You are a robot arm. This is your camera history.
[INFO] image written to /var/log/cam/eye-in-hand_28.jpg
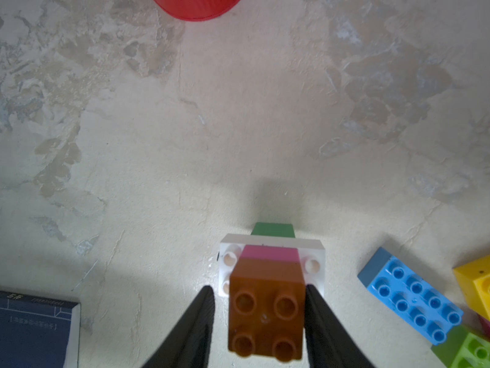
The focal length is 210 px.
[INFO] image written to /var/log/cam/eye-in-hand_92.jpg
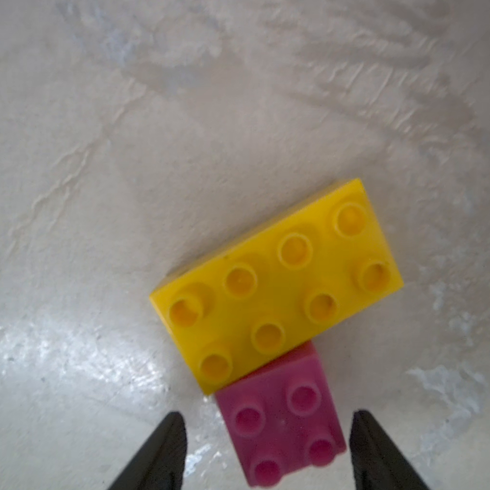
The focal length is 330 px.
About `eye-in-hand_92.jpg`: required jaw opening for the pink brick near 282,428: 32 millimetres
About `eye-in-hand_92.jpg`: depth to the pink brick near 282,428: 96 millimetres
